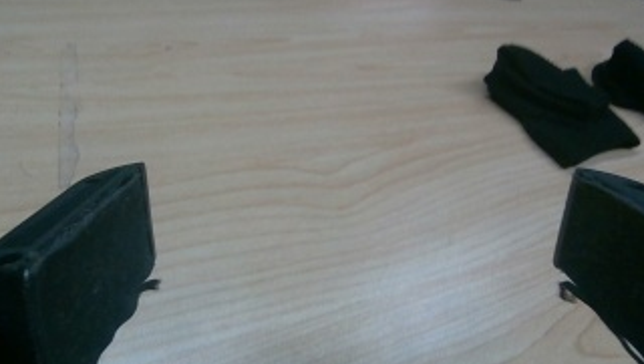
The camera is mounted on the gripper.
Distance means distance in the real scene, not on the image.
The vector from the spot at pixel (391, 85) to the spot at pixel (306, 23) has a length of 4.6 inches.
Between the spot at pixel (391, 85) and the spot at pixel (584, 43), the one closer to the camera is the spot at pixel (391, 85).
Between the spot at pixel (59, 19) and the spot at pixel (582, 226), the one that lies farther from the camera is the spot at pixel (59, 19).
